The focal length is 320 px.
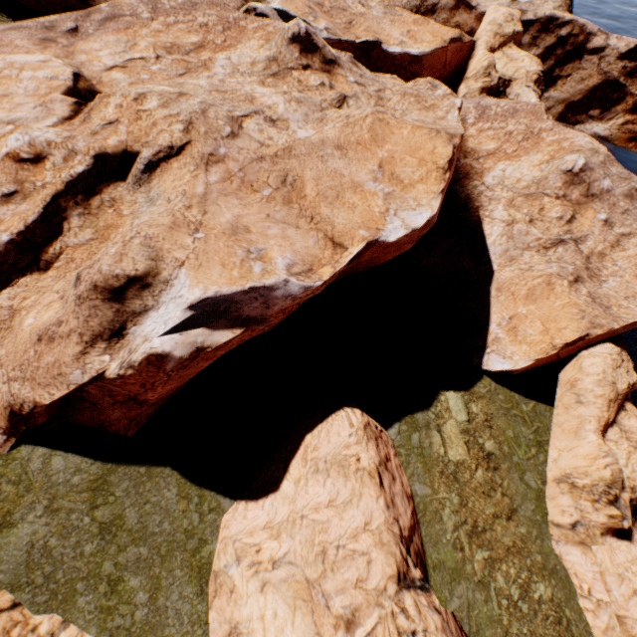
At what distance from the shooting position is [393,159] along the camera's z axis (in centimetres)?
1997

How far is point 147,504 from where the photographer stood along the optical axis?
43.9 feet

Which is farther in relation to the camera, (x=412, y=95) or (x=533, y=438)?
(x=412, y=95)

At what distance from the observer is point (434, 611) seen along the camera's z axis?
39.7 ft

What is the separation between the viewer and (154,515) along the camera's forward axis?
1328 cm

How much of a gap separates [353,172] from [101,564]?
22.5 m

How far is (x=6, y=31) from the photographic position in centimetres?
2475

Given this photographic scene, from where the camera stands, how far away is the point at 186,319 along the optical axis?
12.3 m

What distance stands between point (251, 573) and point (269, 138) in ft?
75.3

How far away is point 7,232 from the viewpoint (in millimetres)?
15070

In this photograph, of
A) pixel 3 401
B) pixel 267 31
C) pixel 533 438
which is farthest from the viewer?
pixel 267 31

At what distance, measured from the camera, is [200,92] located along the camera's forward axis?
22.5 m

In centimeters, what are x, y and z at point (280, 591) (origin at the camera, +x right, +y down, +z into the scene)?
(-141, 1005, 1172)

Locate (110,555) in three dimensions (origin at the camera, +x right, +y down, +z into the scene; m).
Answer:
(-7.99, 9.14, 12.27)

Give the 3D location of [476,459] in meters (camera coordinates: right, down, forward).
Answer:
(9.63, 8.60, 19.44)

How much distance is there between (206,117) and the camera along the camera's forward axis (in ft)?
62.5

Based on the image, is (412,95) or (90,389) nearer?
(90,389)

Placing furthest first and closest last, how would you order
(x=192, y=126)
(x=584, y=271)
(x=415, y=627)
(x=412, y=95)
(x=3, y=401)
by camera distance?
1. (x=412, y=95)
2. (x=584, y=271)
3. (x=192, y=126)
4. (x=3, y=401)
5. (x=415, y=627)

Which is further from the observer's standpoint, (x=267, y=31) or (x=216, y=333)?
(x=267, y=31)

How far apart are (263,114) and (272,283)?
14407mm

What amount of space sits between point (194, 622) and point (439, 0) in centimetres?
7494

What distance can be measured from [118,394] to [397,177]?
61.6ft

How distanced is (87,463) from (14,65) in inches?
1067
